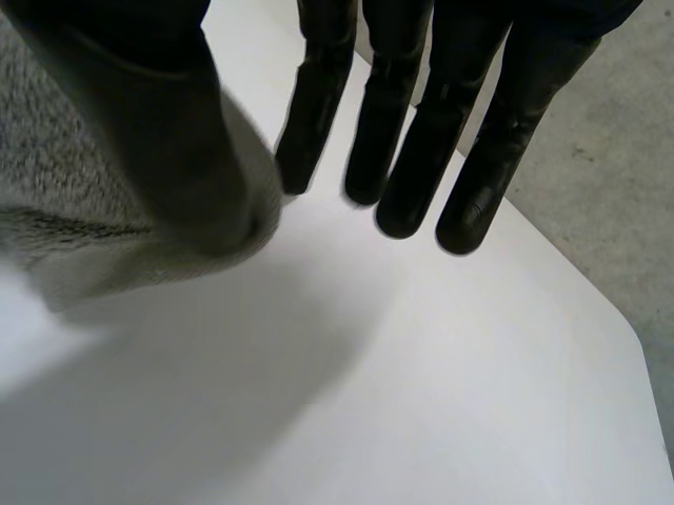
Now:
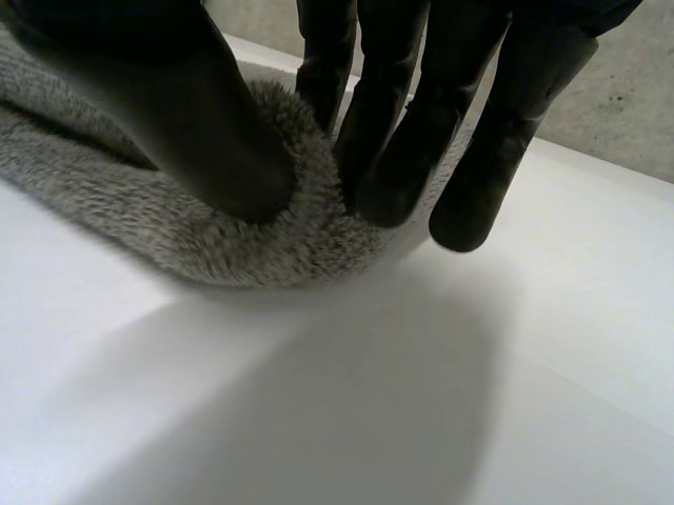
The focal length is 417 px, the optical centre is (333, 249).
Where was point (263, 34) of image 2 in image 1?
out of view
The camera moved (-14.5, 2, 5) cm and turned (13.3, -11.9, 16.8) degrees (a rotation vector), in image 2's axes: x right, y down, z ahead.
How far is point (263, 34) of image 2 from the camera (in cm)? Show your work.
Match in image 1: out of view, so can't triangulate
Depth by eye: about 80.4 cm
